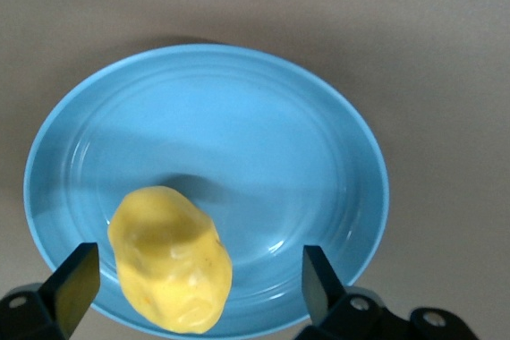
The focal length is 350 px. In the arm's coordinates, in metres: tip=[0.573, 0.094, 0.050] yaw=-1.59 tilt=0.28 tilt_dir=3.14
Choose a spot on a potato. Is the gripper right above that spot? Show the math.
Potato: at (174, 267)
Spot straight below the gripper: (204, 237)
Error right in the picture ~ -0.014 m
Error up in the picture ~ -0.006 m
Picture right, in the arm's axes = (cos(yaw), sin(yaw)) = (cos(-1.59), sin(-1.59)) = (-0.019, -1.000)
Picture up, in the arm's axes = (-sin(yaw), cos(yaw)) = (1.000, -0.019)
Move = error right * picture right + error up * picture up = -0.014 * (-0.019, -1.000) + (-0.006) * (1.000, -0.019) = (-0.006, 0.014) m
Target = tip + move = (0.573, 0.094) + (-0.006, 0.014) = (0.567, 0.108) m
Length of the move = sqrt((-0.006)**2 + 0.014**2) = 0.015 m
Lined up (within 0.02 m)? 0.015 < 0.02, so yes
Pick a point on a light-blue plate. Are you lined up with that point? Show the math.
Light-blue plate: at (297, 144)
Spot straight below the gripper: (204, 237)
Error right in the picture ~ 0.051 m
Error up in the picture ~ 0.036 m
Picture right, in the arm's axes = (cos(yaw), sin(yaw)) = (cos(-1.59), sin(-1.59)) = (-0.019, -1.000)
Picture up, in the arm's axes = (-sin(yaw), cos(yaw)) = (1.000, -0.019)
Move = error right * picture right + error up * picture up = 0.051 * (-0.019, -1.000) + 0.036 * (1.000, -0.019) = (0.035, -0.052) m
Target = tip + move = (0.573, 0.094) + (0.035, -0.052) = (0.608, 0.042) m
Length of the move = sqrt(0.035**2 + (-0.052)**2) = 0.063 m
Lined up (within 0.02 m)? 0.063 >= 0.02, so no
